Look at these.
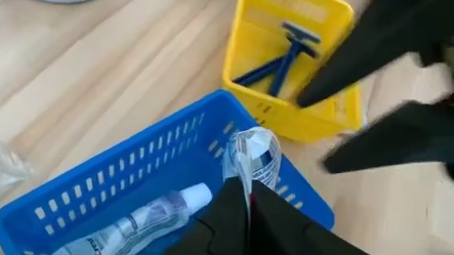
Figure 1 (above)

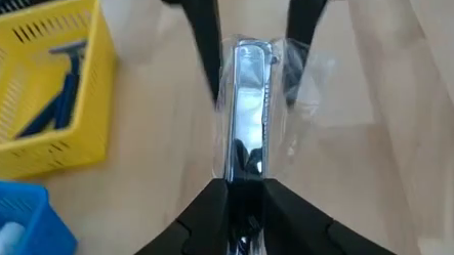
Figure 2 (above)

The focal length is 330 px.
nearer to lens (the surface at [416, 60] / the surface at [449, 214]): the surface at [449, 214]
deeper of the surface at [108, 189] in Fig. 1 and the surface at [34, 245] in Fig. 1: the surface at [108, 189] in Fig. 1
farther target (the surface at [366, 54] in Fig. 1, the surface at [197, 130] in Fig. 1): the surface at [197, 130] in Fig. 1
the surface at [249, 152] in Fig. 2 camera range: 106 mm
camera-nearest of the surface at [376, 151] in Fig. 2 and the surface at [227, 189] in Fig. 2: the surface at [227, 189] in Fig. 2
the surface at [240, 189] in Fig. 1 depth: 95 mm
